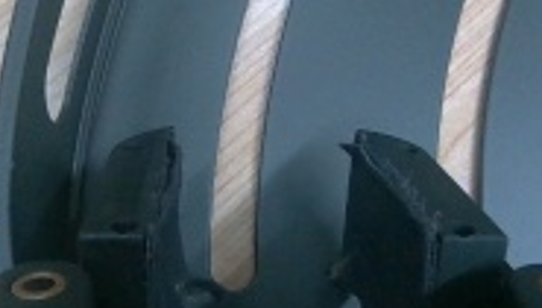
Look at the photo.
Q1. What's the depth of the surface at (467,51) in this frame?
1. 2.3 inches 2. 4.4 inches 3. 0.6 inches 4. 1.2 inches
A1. 2.

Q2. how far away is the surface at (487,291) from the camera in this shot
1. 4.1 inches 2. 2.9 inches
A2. 2.

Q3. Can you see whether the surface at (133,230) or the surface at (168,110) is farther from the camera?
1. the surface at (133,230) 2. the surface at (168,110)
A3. 2.

